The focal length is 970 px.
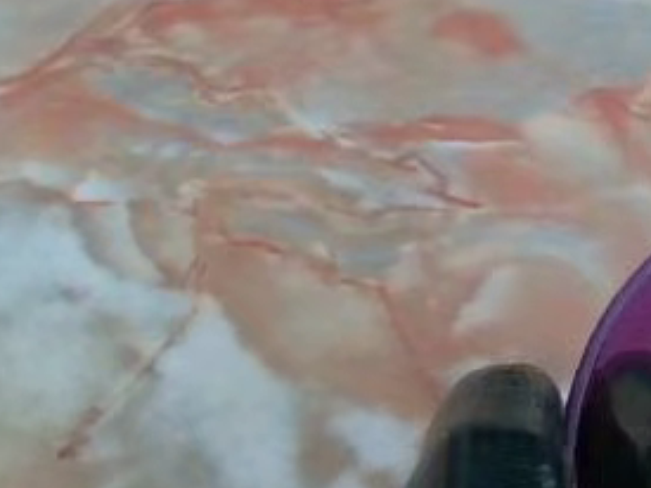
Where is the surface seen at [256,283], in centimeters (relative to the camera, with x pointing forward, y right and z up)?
(22.6, -1.5, -0.9)

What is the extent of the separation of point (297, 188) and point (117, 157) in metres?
0.048

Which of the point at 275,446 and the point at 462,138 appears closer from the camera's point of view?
the point at 275,446

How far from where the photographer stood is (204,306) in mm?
223

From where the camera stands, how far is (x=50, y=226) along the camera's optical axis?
246 millimetres

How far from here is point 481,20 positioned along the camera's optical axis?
279 millimetres

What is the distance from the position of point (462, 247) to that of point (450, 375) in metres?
0.036

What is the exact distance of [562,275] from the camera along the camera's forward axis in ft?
0.706

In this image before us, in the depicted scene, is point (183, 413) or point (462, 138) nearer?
point (183, 413)

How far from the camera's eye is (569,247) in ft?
0.724

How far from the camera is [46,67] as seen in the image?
0.286m

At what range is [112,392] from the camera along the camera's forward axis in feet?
0.693

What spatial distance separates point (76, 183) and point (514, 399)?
0.189m

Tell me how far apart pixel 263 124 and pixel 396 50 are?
0.145 ft

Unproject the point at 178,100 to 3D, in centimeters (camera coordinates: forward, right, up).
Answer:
(27.1, -3.7, 3.7)

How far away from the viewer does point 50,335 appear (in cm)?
22.4

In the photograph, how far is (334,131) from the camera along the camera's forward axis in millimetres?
255

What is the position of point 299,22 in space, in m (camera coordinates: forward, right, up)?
(0.287, -0.006, 0.062)

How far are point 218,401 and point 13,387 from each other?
44 mm

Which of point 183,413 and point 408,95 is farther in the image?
point 408,95

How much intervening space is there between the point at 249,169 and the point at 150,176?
0.025 metres
